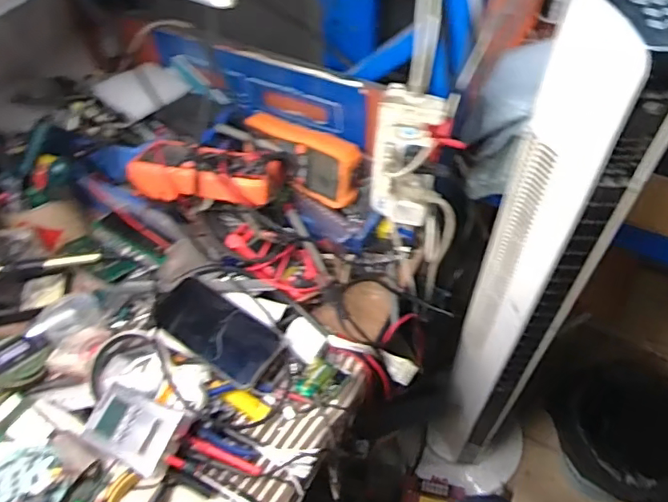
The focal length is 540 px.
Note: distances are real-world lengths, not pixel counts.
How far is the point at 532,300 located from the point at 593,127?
25.7 cm

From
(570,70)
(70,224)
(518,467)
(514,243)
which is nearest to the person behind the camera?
(570,70)

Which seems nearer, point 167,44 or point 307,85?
point 307,85

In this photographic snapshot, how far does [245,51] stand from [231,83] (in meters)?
0.07

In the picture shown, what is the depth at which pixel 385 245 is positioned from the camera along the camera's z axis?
0.74 metres

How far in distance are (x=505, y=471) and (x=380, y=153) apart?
0.85 meters

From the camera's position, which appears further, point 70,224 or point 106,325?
point 70,224

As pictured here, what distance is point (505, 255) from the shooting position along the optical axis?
697 millimetres

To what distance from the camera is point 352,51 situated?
29.47 inches

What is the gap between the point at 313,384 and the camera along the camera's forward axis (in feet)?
2.06

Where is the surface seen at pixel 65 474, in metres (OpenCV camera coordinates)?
(-0.268, 0.222, 0.536)

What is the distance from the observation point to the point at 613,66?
43.6 centimetres

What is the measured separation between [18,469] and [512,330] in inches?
23.62

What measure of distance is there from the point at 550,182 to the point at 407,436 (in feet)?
2.52

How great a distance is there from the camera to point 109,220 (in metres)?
0.73

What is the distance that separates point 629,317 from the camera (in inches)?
55.68

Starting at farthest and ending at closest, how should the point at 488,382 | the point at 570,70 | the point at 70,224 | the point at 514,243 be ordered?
the point at 488,382 > the point at 70,224 > the point at 514,243 > the point at 570,70

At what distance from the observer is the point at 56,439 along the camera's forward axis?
55.7cm

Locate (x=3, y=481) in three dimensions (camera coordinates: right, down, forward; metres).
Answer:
(-0.317, 0.221, 0.516)

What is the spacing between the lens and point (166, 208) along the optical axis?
689mm

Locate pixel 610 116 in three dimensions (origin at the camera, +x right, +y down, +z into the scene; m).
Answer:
(0.233, -0.113, 0.453)

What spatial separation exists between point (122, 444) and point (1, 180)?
40.0cm

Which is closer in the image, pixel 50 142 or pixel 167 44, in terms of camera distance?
pixel 50 142
